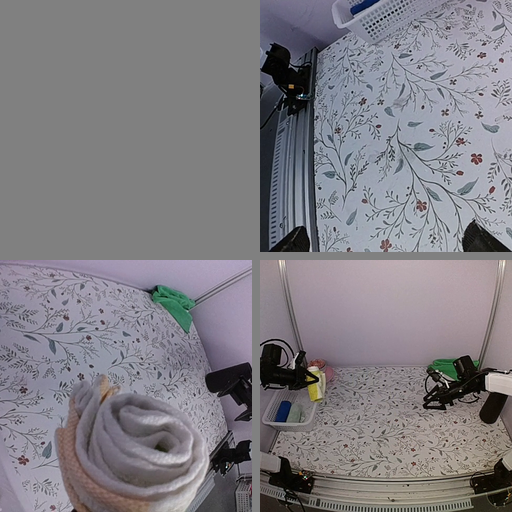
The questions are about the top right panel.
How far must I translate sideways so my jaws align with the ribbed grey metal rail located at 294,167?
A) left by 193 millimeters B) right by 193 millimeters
A
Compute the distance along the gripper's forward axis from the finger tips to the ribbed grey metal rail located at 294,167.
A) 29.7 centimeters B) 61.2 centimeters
A
